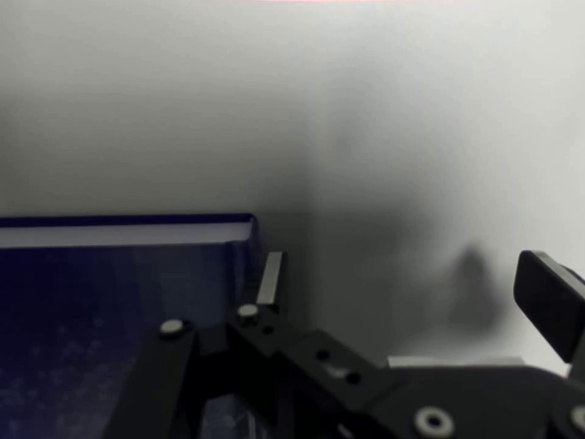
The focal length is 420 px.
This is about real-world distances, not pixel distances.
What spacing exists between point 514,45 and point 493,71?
1.2 cm

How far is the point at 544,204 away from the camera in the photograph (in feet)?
0.582

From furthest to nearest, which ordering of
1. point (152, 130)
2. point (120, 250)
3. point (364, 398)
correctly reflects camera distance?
point (152, 130)
point (120, 250)
point (364, 398)

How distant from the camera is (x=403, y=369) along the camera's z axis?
0.285 feet

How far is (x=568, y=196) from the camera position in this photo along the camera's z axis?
17.6cm

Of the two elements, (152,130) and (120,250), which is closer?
(120,250)

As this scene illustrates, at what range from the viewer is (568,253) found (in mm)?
184

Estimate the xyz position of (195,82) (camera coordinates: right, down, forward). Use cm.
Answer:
(-3.8, -5.4, 16.8)

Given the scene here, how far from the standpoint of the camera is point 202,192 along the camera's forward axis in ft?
0.596

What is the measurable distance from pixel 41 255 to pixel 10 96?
6.8 cm

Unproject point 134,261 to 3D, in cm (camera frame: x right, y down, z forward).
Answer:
(-5.7, 1.5, 15.5)

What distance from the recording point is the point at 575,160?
0.171 metres

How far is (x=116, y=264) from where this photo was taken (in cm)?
15.6

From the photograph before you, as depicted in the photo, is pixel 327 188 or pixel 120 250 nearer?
pixel 120 250

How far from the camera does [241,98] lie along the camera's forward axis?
169 millimetres

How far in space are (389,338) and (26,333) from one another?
15.3 cm

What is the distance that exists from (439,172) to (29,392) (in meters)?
0.190

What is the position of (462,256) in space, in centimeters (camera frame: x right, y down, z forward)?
(7.8, 1.7, 18.6)

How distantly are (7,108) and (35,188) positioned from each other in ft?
0.108

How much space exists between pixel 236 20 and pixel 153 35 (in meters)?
0.033

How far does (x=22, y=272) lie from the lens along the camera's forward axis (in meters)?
0.158

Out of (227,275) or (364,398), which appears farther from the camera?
(227,275)

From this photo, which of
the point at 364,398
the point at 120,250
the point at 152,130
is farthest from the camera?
the point at 152,130
